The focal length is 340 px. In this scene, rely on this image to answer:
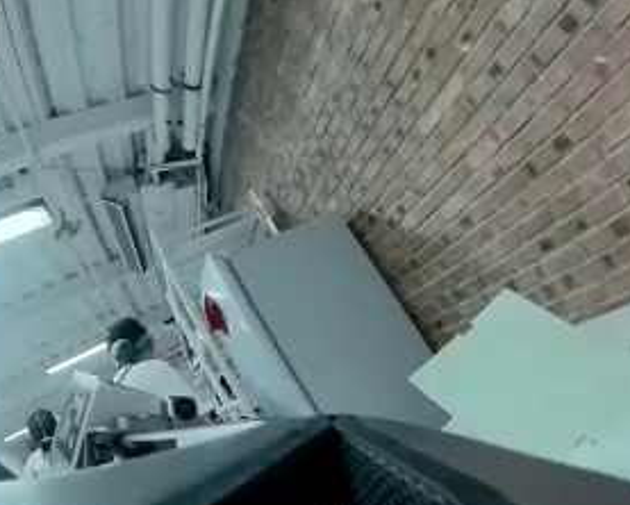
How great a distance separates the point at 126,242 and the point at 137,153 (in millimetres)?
793

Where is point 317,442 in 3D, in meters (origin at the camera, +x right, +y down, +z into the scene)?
(0.000, 0.058, 0.098)

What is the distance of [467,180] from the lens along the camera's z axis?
3.008 feet

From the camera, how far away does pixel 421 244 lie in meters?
1.162

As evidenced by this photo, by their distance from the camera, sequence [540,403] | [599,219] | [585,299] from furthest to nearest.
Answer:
1. [585,299]
2. [599,219]
3. [540,403]

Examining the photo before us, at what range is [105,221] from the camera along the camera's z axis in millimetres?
2832

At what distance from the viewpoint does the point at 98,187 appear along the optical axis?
95.89 inches

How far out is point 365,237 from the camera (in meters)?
1.409

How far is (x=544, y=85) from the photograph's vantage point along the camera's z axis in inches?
25.26

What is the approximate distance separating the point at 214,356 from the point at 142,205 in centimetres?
150.8

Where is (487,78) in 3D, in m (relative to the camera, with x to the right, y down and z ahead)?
(0.429, -0.438, 0.746)

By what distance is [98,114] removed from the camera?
1.795 metres

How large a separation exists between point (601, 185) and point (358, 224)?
0.913 metres

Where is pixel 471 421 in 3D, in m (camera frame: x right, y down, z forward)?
(0.223, 0.245, 0.436)

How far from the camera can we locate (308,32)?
1.192 metres

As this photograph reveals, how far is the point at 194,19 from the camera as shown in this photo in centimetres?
131.5

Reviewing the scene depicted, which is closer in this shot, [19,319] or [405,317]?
[405,317]

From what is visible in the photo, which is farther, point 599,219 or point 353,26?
point 353,26

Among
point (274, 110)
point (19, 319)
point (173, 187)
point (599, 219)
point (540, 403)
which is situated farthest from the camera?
point (19, 319)

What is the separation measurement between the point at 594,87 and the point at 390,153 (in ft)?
2.146

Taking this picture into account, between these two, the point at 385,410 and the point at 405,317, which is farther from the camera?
the point at 405,317

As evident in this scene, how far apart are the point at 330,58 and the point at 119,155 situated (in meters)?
1.878

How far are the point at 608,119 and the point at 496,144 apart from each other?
0.283 metres
